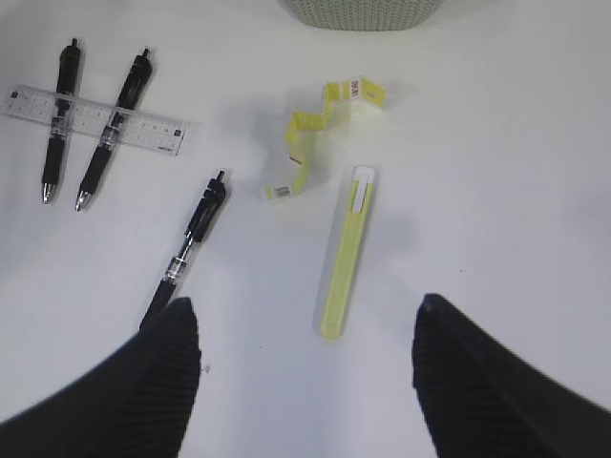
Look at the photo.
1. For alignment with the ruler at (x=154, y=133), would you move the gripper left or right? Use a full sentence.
To grasp the ruler at (x=154, y=133), the jaws have to slide left.
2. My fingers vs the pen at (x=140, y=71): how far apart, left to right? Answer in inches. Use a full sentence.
The TCP must translate sideways to align with the pen at (x=140, y=71), by 5.1 inches left.
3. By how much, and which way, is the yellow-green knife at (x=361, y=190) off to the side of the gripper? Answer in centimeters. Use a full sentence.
Measured sideways from the fingers, the position of the yellow-green knife at (x=361, y=190) is 4.7 centimeters right.
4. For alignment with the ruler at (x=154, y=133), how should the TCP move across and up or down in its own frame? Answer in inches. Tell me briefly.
Shift 4.5 inches left and 1.0 inches down.
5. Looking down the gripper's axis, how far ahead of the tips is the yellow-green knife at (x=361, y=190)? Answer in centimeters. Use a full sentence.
Along where the gripper points, the separation between its tips and the yellow-green knife at (x=361, y=190) is 21.9 centimeters.
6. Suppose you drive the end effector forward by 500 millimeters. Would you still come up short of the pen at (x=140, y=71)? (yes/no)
No.
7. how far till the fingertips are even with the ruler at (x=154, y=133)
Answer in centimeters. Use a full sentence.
In the pointing direction, the distance still to close between the jaws and the ruler at (x=154, y=133) is 27.2 centimeters.
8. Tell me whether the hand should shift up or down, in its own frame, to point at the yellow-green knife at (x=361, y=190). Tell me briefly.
It's down in the gripper's frame.
